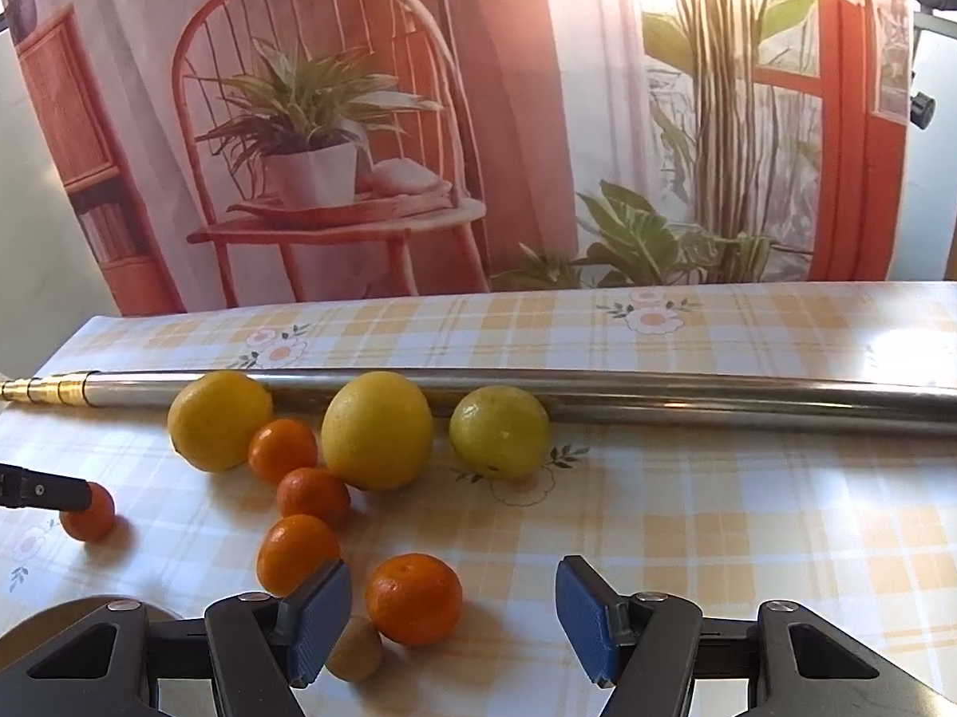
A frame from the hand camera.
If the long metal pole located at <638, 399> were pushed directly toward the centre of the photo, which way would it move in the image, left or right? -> left
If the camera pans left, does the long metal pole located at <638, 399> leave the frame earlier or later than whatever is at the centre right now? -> earlier
